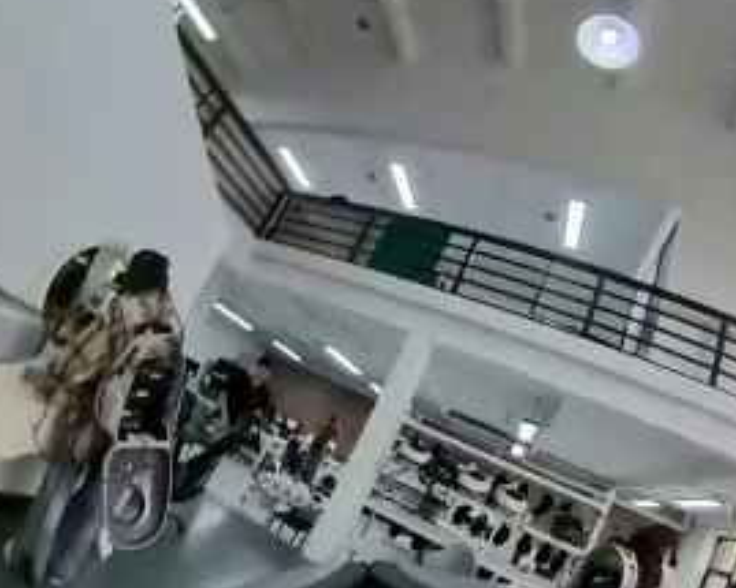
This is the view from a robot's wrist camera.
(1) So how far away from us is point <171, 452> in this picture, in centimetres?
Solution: Roughly 160.0 cm.
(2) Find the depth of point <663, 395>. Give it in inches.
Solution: It's 110.8 in away.
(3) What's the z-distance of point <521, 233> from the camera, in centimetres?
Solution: Maybe 589.3 cm.
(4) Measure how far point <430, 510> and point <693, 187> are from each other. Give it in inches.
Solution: Approximately 167.6 in.
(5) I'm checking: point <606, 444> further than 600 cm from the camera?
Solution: No
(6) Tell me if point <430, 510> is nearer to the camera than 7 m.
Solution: Yes
